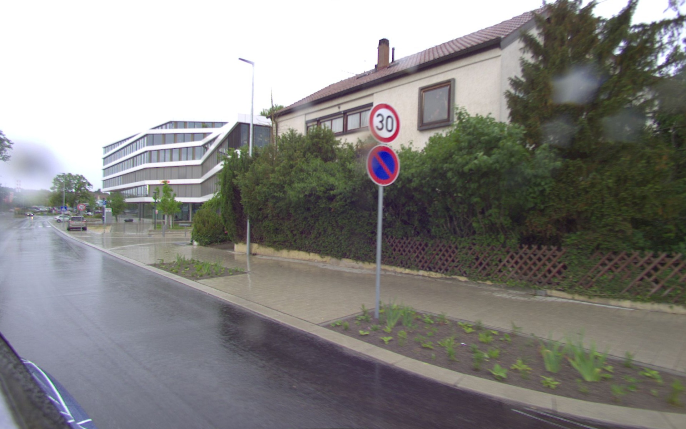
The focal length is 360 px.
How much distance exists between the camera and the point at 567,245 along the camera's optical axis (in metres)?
6.62

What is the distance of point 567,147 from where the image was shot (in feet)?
20.9

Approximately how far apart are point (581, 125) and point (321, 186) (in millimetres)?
6237

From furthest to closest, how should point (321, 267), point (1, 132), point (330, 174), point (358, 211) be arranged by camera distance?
point (1, 132) → point (321, 267) → point (330, 174) → point (358, 211)

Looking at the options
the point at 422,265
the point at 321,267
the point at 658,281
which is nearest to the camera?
the point at 658,281

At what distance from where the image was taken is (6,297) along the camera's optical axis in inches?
276

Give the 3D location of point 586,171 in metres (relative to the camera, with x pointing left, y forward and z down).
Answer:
(-4.30, 6.16, -0.70)

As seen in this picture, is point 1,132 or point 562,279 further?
point 1,132

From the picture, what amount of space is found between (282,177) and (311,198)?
5.54 feet

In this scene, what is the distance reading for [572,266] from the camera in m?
7.02

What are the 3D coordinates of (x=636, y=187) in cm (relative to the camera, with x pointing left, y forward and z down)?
(-470, 561, -40)

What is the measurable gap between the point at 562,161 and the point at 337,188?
5.24 metres

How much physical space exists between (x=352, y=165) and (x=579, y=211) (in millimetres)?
4658

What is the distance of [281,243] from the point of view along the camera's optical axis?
13456 millimetres

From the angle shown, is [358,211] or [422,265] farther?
[358,211]

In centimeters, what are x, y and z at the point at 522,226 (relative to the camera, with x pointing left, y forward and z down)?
(-361, 697, 24)

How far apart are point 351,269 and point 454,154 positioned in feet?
15.1

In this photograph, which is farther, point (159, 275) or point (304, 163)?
point (304, 163)

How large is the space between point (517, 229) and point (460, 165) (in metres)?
1.73

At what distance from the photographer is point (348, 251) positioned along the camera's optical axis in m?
10.6

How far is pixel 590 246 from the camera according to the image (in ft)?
20.2

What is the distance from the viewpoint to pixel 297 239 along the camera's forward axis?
494 inches

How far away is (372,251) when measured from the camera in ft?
32.5
